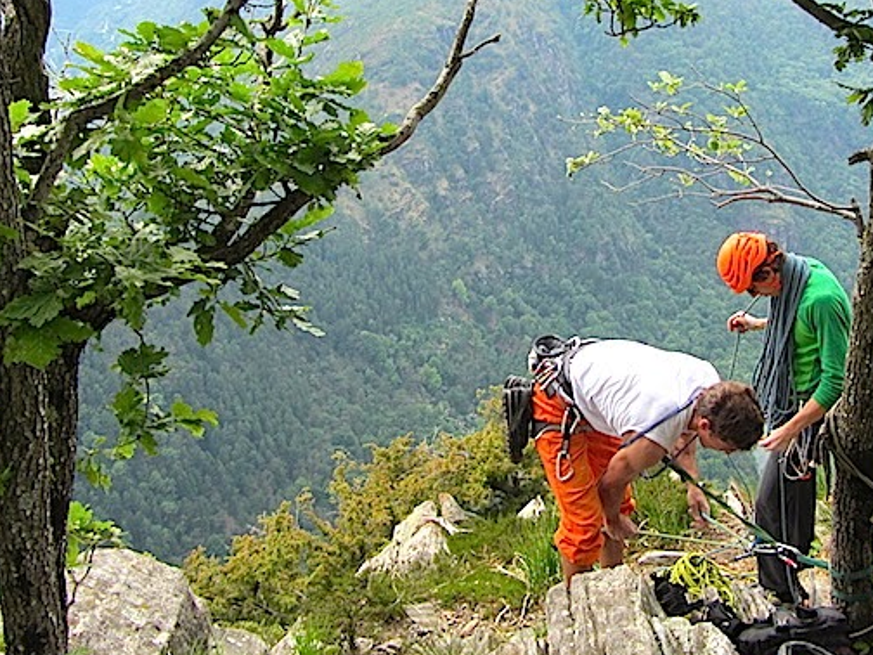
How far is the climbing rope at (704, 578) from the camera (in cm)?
443.4
